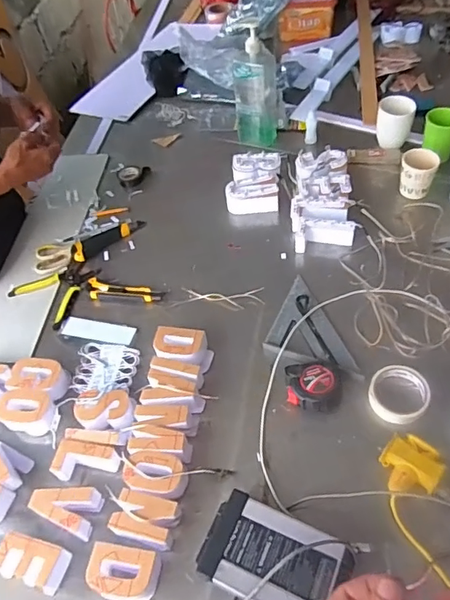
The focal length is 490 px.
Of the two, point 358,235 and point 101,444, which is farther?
point 358,235

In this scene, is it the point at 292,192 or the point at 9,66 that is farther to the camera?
the point at 9,66

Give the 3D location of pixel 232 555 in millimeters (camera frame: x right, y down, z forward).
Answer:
(9, 325, 622)

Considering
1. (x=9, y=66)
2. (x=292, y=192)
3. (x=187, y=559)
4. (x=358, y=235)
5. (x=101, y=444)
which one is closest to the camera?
(x=187, y=559)

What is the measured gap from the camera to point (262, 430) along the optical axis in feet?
2.529

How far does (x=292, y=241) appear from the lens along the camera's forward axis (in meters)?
1.000

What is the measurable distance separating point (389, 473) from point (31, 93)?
259.2cm

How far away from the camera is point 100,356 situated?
0.878m

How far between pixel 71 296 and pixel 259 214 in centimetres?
42.2

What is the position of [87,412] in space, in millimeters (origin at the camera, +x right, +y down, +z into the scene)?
(-216, 177, 777)

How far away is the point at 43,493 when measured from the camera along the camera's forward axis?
70.4 cm

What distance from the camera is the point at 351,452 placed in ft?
2.410

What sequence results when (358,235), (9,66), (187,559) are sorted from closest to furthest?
(187,559)
(358,235)
(9,66)

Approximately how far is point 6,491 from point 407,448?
59.0 cm

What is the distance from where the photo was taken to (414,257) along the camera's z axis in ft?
3.093

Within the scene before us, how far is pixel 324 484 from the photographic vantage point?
0.710 metres

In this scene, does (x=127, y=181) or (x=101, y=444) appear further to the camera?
(x=127, y=181)

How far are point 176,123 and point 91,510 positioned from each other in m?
1.032

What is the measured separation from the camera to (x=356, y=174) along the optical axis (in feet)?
3.835

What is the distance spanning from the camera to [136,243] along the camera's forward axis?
105.0cm

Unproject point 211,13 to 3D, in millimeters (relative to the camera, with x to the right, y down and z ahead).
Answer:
(-49, -1022, 1734)

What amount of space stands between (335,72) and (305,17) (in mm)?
289

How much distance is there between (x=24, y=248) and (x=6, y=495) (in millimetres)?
547
